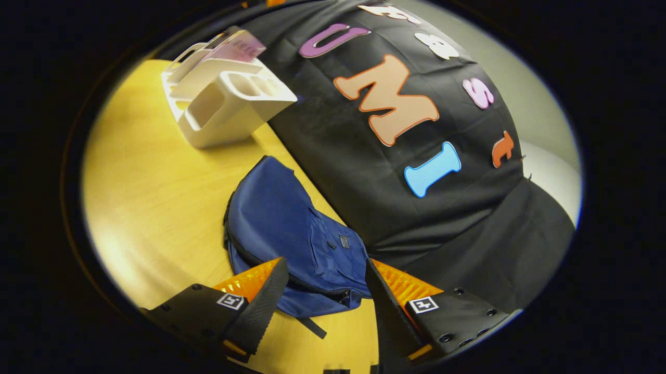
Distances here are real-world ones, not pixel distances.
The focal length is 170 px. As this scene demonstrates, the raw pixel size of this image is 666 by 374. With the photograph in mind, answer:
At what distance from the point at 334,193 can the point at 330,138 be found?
246mm

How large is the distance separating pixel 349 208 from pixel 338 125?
1.258ft

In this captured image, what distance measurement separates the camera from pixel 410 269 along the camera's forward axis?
70.3 centimetres

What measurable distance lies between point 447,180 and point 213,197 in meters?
0.813

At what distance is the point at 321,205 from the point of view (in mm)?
615

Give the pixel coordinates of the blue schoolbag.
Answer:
[284, 228]

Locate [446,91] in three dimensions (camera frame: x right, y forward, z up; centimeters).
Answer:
(47.2, 44.5, 47.5)

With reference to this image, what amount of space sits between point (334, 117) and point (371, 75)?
0.249 meters

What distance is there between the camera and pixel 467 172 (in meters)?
0.595

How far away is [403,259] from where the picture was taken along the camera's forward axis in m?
0.742

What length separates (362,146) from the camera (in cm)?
59.5

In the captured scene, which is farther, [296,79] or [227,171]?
[296,79]

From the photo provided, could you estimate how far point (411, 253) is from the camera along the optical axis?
28.90 inches

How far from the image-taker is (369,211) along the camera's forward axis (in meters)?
0.695

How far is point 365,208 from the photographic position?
688mm

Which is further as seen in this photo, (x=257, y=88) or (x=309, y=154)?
(x=309, y=154)

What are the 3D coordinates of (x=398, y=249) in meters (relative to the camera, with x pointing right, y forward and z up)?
(0.329, 0.737, -0.328)
